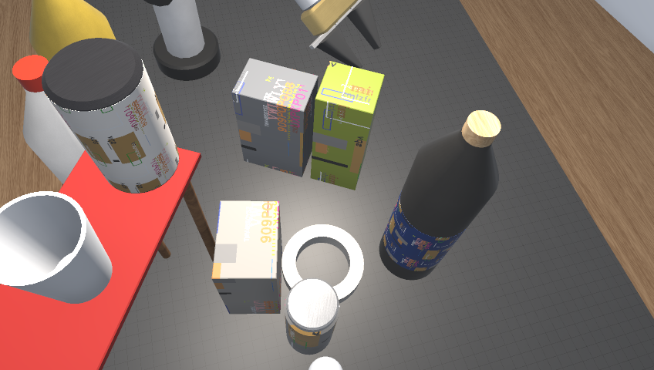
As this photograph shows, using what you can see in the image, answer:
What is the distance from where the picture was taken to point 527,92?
83.16 inches

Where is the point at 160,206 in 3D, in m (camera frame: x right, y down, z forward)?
(-0.145, 0.018, 0.396)

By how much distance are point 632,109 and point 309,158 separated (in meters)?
1.994

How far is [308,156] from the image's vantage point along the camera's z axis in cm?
72.6

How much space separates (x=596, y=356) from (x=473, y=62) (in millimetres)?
539

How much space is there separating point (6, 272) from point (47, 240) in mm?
45

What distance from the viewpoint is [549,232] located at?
706 mm

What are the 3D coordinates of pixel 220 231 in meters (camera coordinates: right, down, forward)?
(-0.119, 0.052, 0.509)

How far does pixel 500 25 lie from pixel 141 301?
226.8 centimetres

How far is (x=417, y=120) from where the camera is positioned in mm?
798

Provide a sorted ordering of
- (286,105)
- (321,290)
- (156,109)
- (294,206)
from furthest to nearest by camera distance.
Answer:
(294,206)
(286,105)
(321,290)
(156,109)

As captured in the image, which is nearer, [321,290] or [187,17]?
[321,290]

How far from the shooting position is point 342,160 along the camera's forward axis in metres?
0.659

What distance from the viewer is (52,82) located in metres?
0.302

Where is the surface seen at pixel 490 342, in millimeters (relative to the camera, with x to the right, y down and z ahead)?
(221, 213, 618)

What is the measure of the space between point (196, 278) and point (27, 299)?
0.293 meters

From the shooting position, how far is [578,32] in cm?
233.5

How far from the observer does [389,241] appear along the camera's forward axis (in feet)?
2.000

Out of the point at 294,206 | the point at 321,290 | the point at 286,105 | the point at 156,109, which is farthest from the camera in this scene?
the point at 294,206

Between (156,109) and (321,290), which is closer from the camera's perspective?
(156,109)

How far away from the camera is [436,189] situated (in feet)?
1.480

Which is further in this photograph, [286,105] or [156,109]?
[286,105]

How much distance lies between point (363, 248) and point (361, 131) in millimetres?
184
